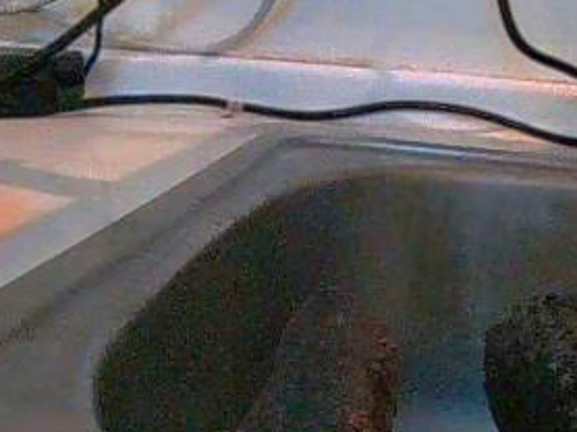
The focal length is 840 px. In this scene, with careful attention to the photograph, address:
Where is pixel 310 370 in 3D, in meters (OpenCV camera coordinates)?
(0.002, 0.016, 0.083)

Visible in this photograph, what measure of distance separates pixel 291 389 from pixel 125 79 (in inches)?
20.46

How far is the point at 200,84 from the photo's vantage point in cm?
56.7

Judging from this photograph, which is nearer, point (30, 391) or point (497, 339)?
point (497, 339)

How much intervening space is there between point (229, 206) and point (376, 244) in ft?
0.354

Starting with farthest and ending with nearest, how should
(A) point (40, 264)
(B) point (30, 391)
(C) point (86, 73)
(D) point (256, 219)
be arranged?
1. (C) point (86, 73)
2. (D) point (256, 219)
3. (A) point (40, 264)
4. (B) point (30, 391)

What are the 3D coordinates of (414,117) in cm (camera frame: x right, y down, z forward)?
(8.2, -6.4, 53.6)

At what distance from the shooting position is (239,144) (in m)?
0.473

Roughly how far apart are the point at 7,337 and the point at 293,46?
37.6 centimetres

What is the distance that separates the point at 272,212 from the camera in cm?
39.1

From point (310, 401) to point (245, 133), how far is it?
0.432 meters

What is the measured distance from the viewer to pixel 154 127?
1.672ft

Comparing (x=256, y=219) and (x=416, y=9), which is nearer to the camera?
(x=256, y=219)

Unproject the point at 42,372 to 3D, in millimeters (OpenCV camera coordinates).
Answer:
(-59, 38, 204)

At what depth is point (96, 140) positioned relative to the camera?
47.5cm

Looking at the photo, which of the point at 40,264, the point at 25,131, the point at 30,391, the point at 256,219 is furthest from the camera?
the point at 25,131

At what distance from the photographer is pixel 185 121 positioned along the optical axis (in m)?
0.532

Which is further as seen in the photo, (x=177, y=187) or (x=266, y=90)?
(x=266, y=90)

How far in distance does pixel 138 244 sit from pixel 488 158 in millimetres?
233

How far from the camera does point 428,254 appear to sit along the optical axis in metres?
0.452

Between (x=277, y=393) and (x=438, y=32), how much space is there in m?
0.482

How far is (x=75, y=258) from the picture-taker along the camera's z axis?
0.283m

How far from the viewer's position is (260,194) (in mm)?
393
